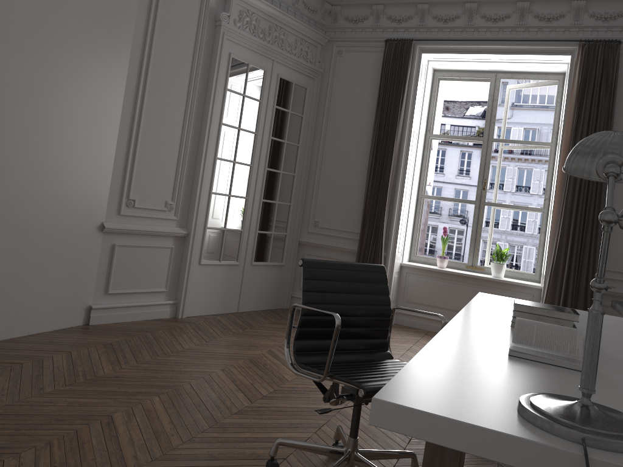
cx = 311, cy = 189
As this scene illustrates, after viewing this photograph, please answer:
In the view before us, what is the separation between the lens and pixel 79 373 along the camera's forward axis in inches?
124

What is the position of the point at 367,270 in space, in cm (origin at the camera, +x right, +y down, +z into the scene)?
(26, 37, 250)

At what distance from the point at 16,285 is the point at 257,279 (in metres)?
2.52

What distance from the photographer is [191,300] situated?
16.4ft

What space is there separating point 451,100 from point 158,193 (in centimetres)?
602

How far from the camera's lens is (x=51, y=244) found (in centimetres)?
386

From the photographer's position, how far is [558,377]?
1571mm

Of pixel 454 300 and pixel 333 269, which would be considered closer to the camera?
pixel 333 269

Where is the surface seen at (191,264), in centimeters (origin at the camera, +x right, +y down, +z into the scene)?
(-110, 69, 496)

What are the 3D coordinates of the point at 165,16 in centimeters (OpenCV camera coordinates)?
(-125, -149, 460)

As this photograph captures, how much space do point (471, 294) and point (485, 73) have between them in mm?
2537

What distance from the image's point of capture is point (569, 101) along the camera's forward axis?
204 inches

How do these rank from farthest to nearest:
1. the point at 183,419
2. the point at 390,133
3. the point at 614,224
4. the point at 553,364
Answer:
1. the point at 390,133
2. the point at 183,419
3. the point at 553,364
4. the point at 614,224

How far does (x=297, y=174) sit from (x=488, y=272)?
7.91ft

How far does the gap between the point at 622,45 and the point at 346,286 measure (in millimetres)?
4336

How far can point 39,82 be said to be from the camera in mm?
3612

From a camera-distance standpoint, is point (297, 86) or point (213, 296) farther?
point (297, 86)

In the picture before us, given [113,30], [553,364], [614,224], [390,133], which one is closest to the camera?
[614,224]

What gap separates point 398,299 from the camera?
609 cm

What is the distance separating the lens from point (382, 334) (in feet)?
8.22

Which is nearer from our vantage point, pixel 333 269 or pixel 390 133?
pixel 333 269

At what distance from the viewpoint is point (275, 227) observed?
5852mm

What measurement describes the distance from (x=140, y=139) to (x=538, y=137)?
658 cm
